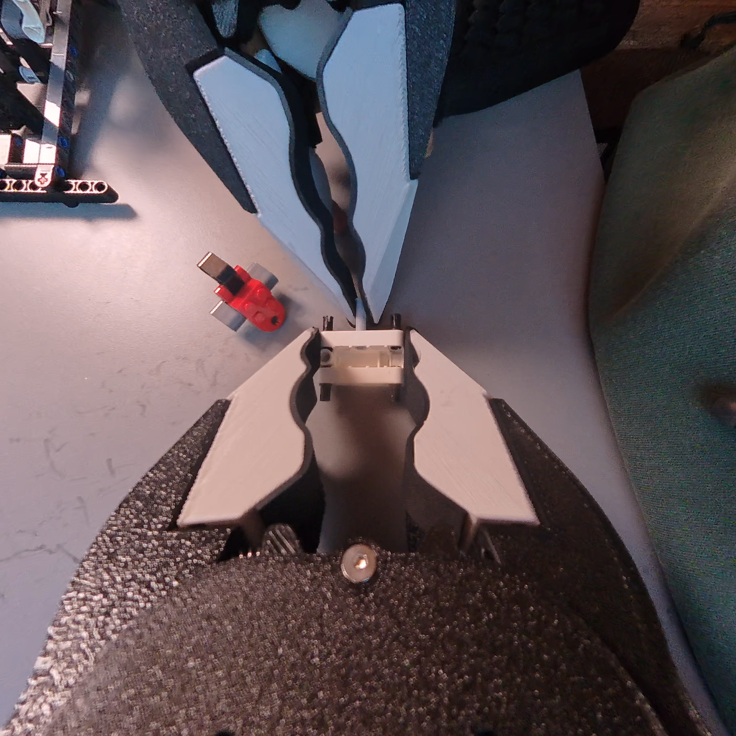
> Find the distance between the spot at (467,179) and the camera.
7.1 inches
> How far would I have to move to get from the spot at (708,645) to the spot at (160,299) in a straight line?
11.0 inches
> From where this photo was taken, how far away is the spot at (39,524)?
5.2 inches
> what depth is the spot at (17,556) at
5.1 inches
